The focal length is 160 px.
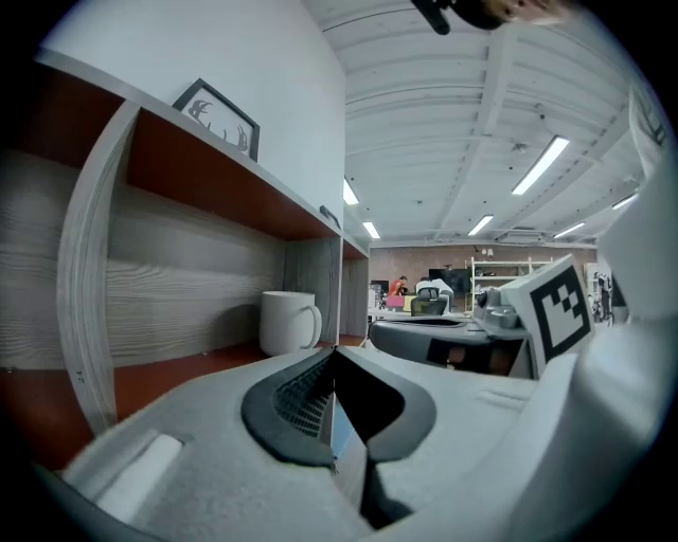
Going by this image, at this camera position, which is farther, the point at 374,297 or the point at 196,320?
the point at 374,297

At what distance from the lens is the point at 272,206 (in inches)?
7.23

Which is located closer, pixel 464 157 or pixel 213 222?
pixel 213 222

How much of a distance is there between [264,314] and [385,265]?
182.54 inches

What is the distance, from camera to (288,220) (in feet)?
0.75

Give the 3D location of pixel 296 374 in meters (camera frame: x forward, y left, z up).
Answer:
(0.071, 0.021, -0.053)

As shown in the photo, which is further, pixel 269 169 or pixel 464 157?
pixel 464 157

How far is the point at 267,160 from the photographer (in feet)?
0.92

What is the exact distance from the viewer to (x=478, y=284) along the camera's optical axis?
367.2 cm

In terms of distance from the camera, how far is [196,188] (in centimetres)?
12.8

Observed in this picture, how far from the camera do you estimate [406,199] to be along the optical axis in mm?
2888

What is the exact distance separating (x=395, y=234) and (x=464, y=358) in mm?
4404

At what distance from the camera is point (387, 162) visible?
6.609ft

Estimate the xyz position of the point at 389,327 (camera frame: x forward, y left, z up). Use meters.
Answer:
(0.134, -0.047, -0.053)

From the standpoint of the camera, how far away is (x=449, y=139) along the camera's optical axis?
1.39 m

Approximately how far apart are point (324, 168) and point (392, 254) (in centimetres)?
436.5

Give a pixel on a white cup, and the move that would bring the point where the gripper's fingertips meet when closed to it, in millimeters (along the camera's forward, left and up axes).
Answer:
(288, 322), offset (91, 72, -18)

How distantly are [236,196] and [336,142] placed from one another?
701mm
